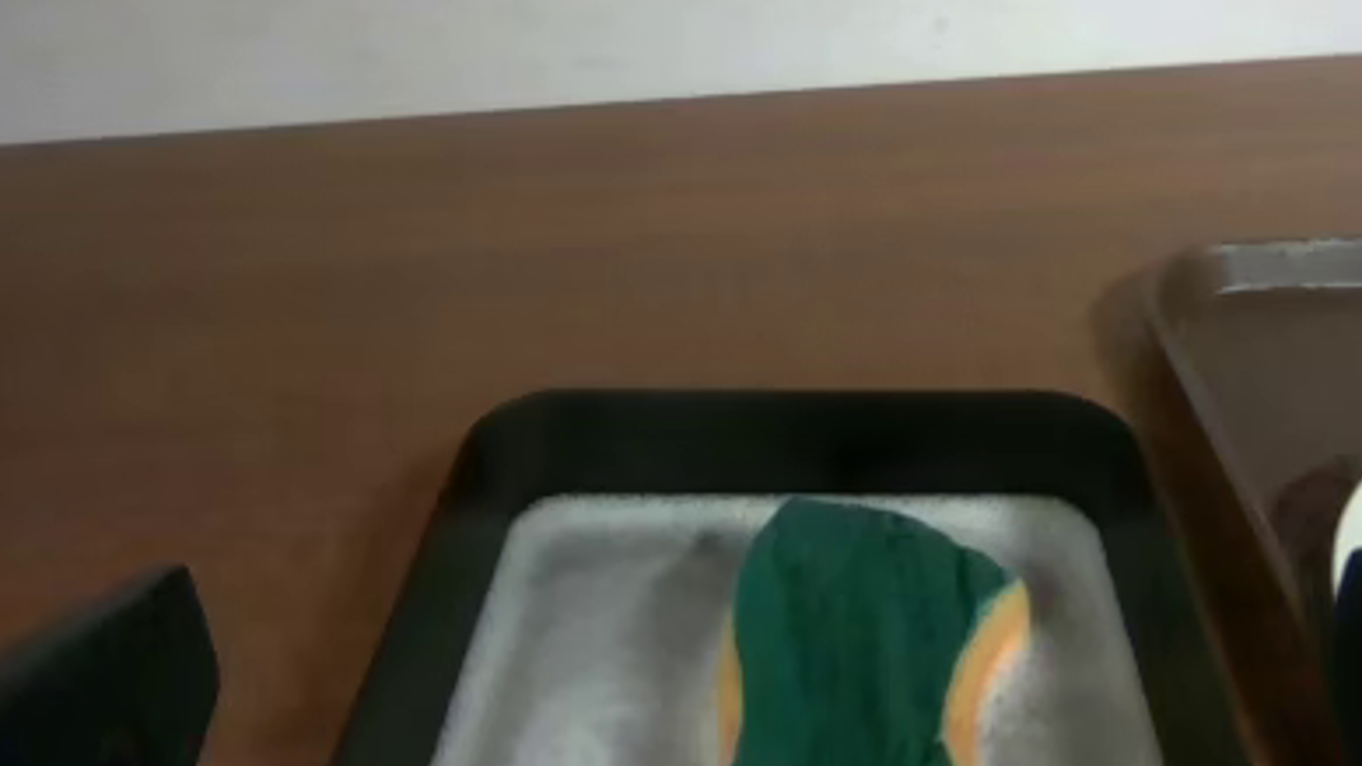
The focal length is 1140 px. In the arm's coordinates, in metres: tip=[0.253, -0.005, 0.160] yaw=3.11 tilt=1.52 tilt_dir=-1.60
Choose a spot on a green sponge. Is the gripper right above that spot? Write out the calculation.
Green sponge: pixel (880, 631)
Where the gripper would land: below the picture
Offset right in the picture ≈ 0.020 m
Offset up in the picture ≈ 0.120 m
Picture right, in the arm's axes = (cos(yaw), sin(yaw)) = (cos(3.11), sin(3.11)) = (-1.000, 0.032)
Picture up, in the arm's axes = (-sin(yaw), cos(yaw)) = (-0.032, -1.000)
Move = offset right · picture right + offset up · picture up = 0.020 · (-1.000, 0.032) + 0.120 · (-0.032, -1.000) = (-0.024, -0.119) m
New position = tip + move = (0.253, -0.005) + (-0.024, -0.119) = (0.229, -0.124) m
Length of the move = √((-0.024)² + (-0.119)²) = 0.121 m
Lined up (within 0.02 m)? 0.121 ≥ 0.02, so no
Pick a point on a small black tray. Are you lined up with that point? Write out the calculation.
Small black tray: pixel (568, 442)
Where the gripper would land: below the picture
Offset right in the picture ≈ -0.067 m
Offset up in the picture ≈ 0.199 m
Picture right, in the arm's axes = (cos(yaw), sin(yaw)) = (cos(3.11), sin(3.11)) = (-1.000, 0.032)
Picture up, in the arm's axes = (-sin(yaw), cos(yaw)) = (-0.032, -1.000)
Move = offset right · picture right + offset up · picture up = -0.067 · (-1.000, 0.032) + 0.199 · (-0.032, -1.000) = (0.061, -0.201) m
New position = tip + move = (0.253, -0.005) + (0.061, -0.201) = (0.314, -0.206) m
Length of the move = √(0.061² + (-0.201)²) = 0.210 m
Lined up (within 0.02 m)? 0.210 ≥ 0.02, so no
